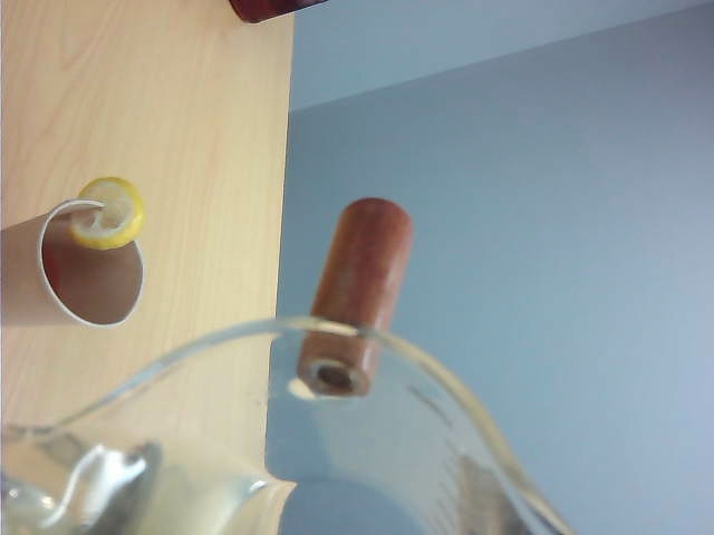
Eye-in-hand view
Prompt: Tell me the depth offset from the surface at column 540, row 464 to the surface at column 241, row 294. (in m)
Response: About -0.81 meters.

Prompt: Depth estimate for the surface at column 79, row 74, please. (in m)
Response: About 0.43 meters.

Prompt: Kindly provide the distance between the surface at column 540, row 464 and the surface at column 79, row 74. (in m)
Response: About 1.45 meters.

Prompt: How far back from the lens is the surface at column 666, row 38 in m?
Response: About 1.91 meters.

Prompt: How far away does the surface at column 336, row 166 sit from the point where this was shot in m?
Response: About 2.23 meters.

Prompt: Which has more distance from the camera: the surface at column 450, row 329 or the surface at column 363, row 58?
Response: The surface at column 363, row 58.

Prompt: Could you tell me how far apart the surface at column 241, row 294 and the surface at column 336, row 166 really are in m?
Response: About 1.68 meters.

